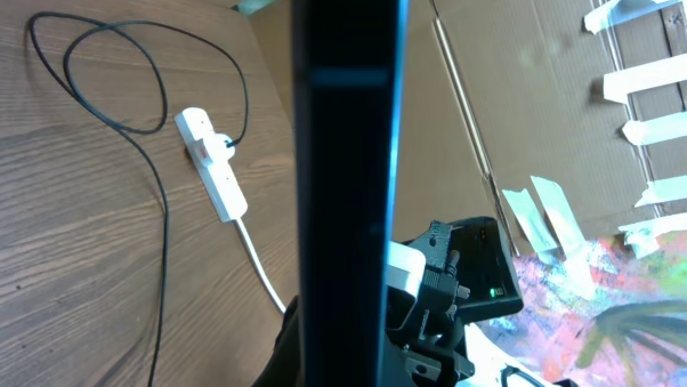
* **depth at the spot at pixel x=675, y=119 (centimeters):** 75.0
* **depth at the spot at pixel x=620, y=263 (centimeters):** 85.5
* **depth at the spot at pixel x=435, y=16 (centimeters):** 82.9
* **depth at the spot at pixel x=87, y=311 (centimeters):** 41.9
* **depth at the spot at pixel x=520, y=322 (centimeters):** 96.1
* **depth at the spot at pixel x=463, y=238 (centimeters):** 25.3
